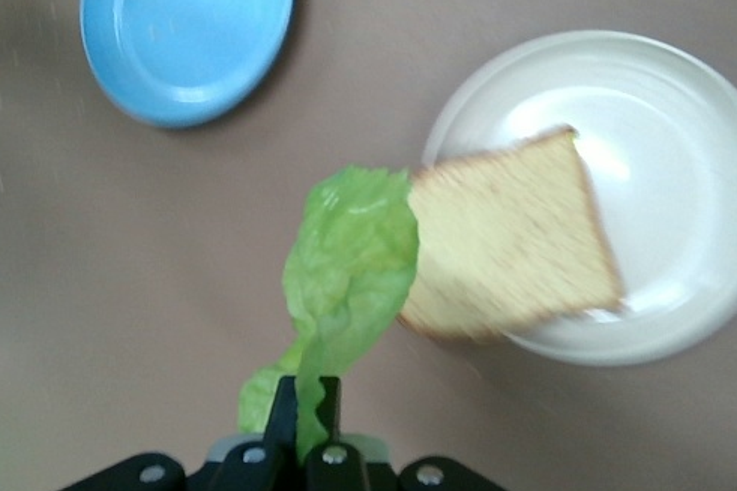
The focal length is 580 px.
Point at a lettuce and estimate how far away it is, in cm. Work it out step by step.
Pixel: (350, 266)
Edges: (297, 424), (384, 168)
Apparent size = √((384 − 297)² + (424 − 168)²) = 270 px
Physical size ≈ 7.1 cm
Distance = focal length × physical size ÷ apparent size = 580 × 7.1 ÷ 270 = 15.3 cm
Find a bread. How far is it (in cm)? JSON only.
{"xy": [512, 240], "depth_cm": 35.3}
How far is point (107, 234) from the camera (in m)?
0.50
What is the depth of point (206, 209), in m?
0.47
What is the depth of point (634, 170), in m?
0.36
